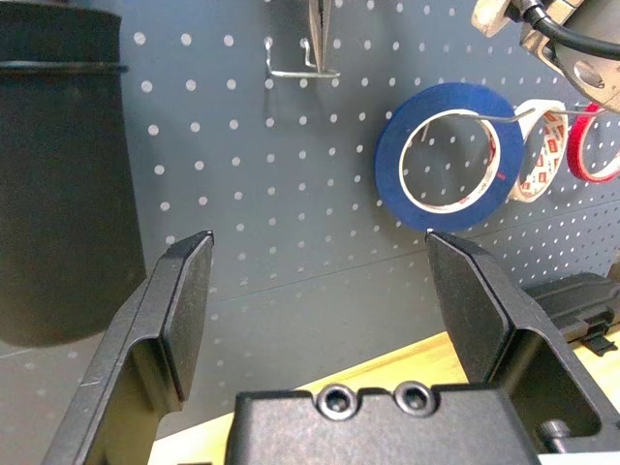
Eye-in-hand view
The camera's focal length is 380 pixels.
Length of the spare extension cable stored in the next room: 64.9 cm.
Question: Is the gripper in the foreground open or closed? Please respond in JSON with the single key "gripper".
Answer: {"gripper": "open"}

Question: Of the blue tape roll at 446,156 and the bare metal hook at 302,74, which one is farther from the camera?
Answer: The blue tape roll

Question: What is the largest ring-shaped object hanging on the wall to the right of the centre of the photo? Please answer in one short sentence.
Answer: It is a roll of blue tape.

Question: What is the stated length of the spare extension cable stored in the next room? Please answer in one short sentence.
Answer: The spare extension cable is stated to be 64.9 cm long.

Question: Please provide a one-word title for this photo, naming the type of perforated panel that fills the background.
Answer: Pegboard

